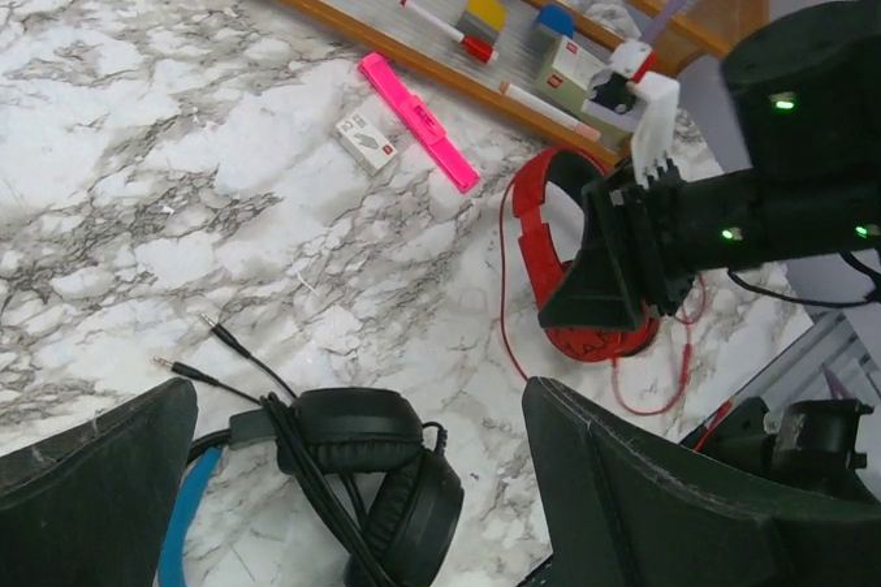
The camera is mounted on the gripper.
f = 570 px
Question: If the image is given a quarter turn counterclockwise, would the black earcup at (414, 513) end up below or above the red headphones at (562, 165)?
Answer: below

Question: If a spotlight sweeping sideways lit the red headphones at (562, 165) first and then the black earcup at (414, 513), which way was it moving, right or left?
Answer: left

